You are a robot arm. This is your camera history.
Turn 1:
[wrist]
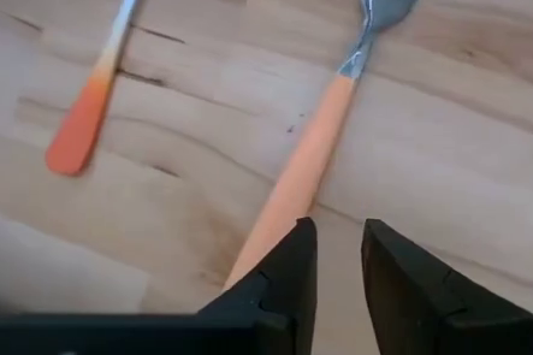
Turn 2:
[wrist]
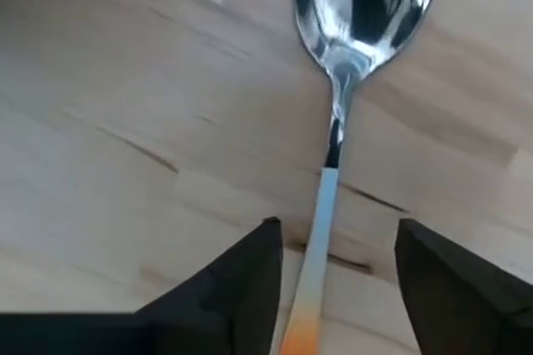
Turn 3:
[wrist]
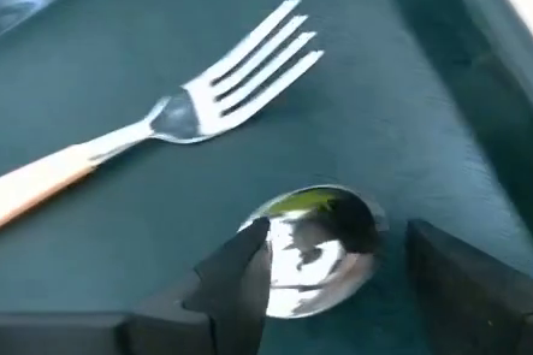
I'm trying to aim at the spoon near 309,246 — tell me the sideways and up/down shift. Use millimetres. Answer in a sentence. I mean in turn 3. To aim the arm at the spoon near 309,246, jog it 9 millimetres to the left and 4 millimetres down.
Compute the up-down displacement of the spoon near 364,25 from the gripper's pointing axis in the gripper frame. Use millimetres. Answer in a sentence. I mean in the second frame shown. Relative to where the jaws point in the wrist view, the spoon near 364,25 is 56 millimetres up.
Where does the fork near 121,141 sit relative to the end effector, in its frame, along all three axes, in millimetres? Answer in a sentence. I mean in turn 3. Measured from the fingertips in the gripper frame, the fork near 121,141 lies 76 millimetres to the left, 17 millimetres up and 37 millimetres forward.
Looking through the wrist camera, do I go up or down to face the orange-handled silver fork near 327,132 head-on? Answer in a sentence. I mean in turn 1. To point straight at the orange-handled silver fork near 327,132, the robot's hand shifts in its camera picture up.
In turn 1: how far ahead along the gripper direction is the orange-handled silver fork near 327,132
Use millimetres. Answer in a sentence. Looking down the gripper's axis, the fingertips are behind the orange-handled silver fork near 327,132 by 63 millimetres.
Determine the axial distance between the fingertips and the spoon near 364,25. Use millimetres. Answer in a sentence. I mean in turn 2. The fingertips would draw even with the spoon near 364,25 after a forward move of 14 millimetres.
